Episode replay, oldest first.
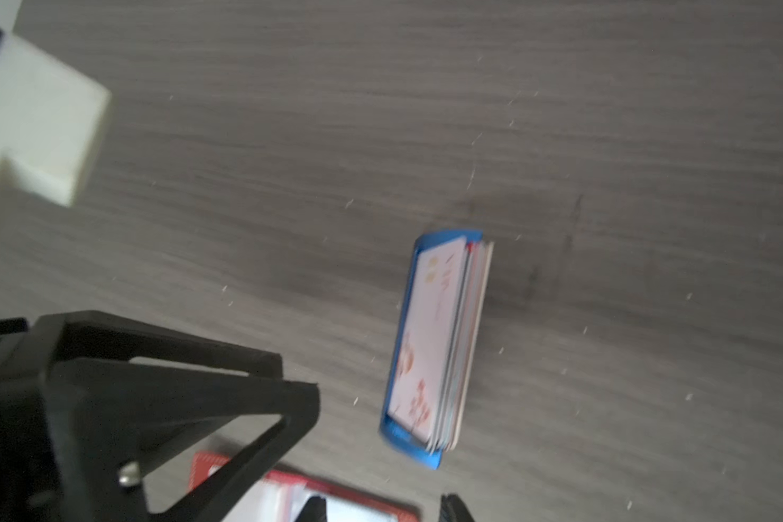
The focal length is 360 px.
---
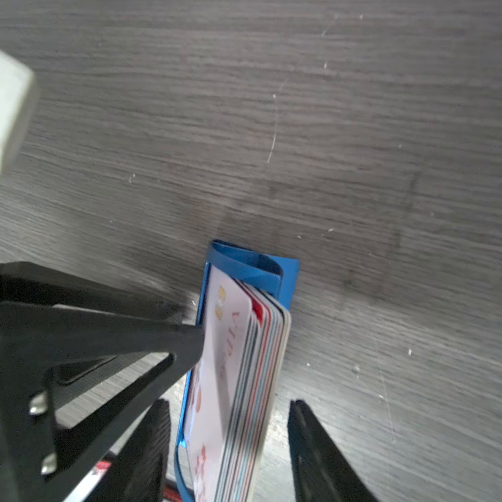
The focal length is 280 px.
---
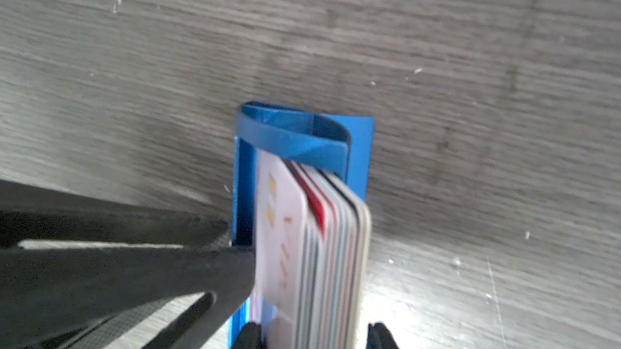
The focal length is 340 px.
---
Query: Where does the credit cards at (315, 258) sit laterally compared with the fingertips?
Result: Best guess: 1 millimetre to the left.
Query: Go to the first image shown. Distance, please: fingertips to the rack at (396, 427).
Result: roughly 91 millimetres
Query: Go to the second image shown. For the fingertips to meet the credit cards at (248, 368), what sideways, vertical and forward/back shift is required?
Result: 6 millimetres to the right, 15 millimetres up and 4 millimetres forward in the hand's frame.
